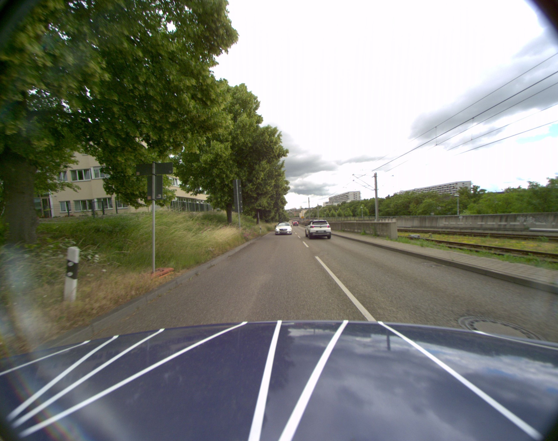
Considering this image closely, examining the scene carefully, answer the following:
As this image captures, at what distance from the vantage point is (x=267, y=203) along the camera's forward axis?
29.6 metres

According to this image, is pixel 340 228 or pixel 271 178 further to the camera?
pixel 340 228

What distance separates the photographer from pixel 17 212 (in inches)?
164

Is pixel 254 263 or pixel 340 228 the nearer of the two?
pixel 254 263

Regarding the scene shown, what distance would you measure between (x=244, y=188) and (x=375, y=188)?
17.7 m

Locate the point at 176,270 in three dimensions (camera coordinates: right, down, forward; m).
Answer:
(-3.06, 1.42, 5.81)

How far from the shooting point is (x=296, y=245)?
1294 cm

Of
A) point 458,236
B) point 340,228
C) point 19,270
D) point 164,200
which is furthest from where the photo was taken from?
point 340,228

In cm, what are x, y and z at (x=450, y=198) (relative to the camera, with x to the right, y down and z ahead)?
(5457, -776, 6289)

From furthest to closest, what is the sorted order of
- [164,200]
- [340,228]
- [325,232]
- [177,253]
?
[340,228] → [325,232] → [164,200] → [177,253]

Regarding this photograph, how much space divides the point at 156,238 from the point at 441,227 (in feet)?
89.8

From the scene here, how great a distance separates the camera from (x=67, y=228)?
24.9 feet

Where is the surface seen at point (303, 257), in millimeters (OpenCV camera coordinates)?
(1031, 1542, 8744)

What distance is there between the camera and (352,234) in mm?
18178

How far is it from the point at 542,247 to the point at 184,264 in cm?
1746

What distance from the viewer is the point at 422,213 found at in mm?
64177

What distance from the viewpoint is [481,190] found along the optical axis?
58788 mm

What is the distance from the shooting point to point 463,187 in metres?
63.0

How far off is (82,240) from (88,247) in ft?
1.77

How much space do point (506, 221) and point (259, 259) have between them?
21.0 meters

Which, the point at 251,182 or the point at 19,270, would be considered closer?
the point at 19,270

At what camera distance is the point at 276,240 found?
16.5m

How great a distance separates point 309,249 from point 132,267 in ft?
26.7
